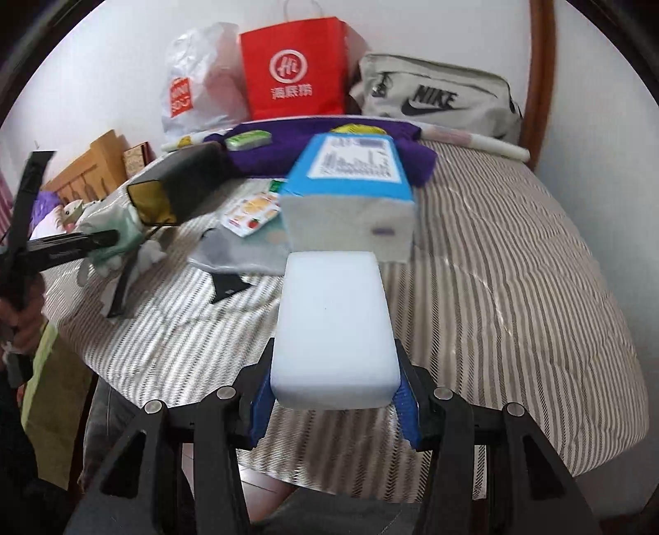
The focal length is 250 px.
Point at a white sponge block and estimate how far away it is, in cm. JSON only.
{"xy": [335, 357], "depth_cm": 9.4}
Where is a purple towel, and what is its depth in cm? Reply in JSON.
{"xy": [291, 134], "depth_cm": 43.0}
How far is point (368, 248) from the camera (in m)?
0.178
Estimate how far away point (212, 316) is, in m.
0.163
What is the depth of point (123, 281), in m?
0.170
